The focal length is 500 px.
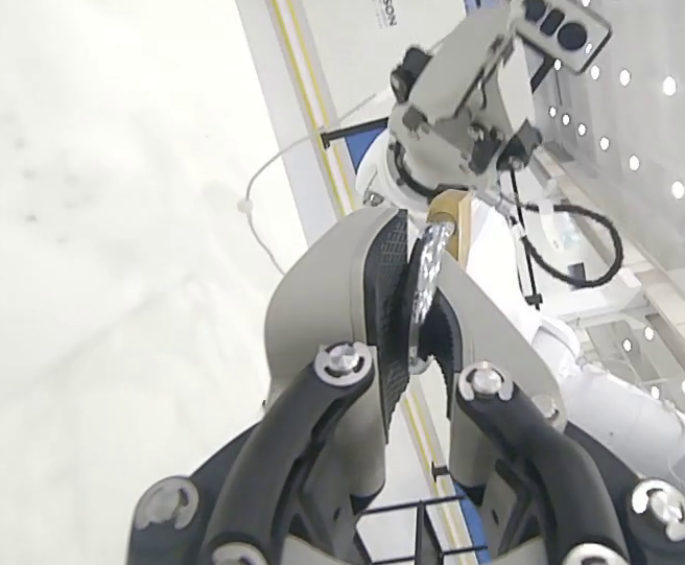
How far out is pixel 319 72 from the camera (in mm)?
3007

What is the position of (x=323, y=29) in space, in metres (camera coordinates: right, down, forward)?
(-0.118, -1.472, 2.881)

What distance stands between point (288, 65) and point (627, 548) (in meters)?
3.195

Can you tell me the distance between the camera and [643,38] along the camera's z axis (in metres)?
5.512

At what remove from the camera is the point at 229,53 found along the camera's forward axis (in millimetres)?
574

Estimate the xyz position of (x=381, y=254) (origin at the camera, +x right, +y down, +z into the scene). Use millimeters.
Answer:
(9, -6, 113)

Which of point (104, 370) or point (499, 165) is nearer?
point (499, 165)

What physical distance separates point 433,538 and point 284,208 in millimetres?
1977

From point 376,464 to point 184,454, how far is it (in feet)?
1.108

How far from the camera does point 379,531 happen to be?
2.653 m

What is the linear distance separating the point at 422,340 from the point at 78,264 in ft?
0.897

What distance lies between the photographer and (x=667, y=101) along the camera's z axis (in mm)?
5383

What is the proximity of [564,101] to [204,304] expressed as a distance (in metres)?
7.850

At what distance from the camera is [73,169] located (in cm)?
32.8

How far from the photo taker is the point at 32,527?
272 millimetres

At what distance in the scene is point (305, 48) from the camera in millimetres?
2963

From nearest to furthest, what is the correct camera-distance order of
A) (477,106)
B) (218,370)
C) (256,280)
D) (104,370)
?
(477,106) → (104,370) → (218,370) → (256,280)

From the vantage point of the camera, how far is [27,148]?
29.7 centimetres

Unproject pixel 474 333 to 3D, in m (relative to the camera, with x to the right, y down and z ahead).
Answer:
(0.028, 0.011, 0.104)

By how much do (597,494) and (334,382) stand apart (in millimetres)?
44

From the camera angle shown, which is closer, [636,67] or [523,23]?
[523,23]

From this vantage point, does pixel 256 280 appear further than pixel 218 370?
Yes

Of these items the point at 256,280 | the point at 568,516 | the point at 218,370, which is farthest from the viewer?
the point at 256,280
